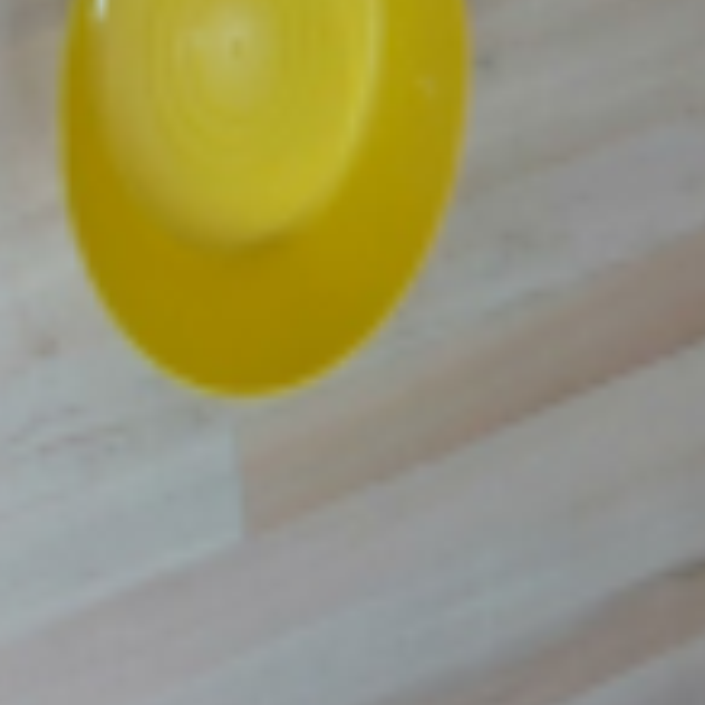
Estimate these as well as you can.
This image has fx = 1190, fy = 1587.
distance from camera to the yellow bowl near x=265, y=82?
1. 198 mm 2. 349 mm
2. 349 mm
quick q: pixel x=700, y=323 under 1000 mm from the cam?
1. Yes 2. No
1. Yes
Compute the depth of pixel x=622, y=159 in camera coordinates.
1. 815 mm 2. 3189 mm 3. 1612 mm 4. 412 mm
4. 412 mm
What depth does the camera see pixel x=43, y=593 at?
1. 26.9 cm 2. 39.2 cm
2. 39.2 cm
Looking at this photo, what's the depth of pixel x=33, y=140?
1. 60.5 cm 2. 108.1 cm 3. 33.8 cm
3. 33.8 cm
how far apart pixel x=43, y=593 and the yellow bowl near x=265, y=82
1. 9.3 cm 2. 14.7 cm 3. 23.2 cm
2. 14.7 cm
